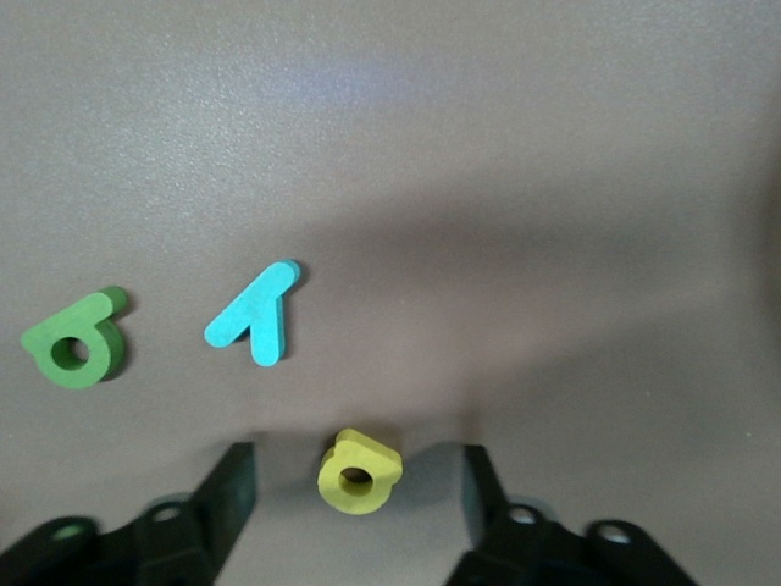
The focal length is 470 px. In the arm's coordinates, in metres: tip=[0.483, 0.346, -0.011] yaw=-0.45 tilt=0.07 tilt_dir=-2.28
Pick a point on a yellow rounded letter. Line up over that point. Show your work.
Yellow rounded letter: pixel (356, 471)
Going straight down, the gripper lands at: (362, 466)
Error right in the picture ≈ -0.001 m
Error up in the picture ≈ 0.000 m
Picture right, in the arm's axes = (cos(yaw), sin(yaw)) = (cos(-0.45), sin(-0.45)) = (0.900, -0.435)
Picture up, in the arm's axes = (-sin(yaw), cos(yaw)) = (0.435, 0.900)
Move = error right × picture right + error up × picture up = -0.001 × (0.900, -0.435) + 0.000 × (0.435, 0.900) = (-0.001, 0.000) m
Goal = tip + move = (0.483, 0.346) + (-0.001, 0.000) = (0.482, 0.346) m
Distance to move = √((-0.001)² + 0.000²) = 0.001 m
Lined up before the move (within 0.02 m)? 0.001 < 0.02, so yes
